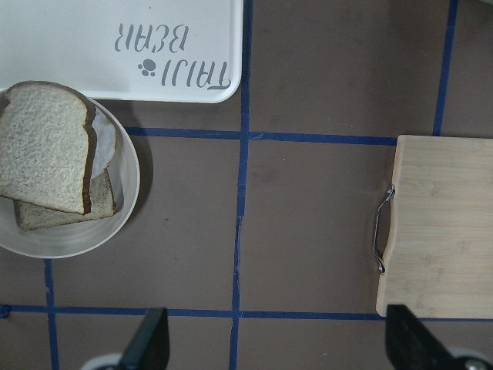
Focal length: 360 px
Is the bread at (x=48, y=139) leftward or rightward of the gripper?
left
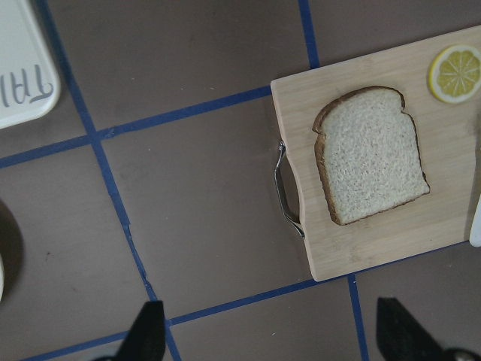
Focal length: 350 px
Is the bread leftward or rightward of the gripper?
right
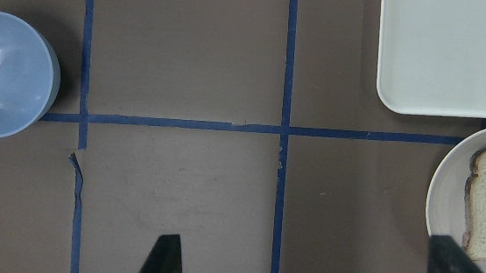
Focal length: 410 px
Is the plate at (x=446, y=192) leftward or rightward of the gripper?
right
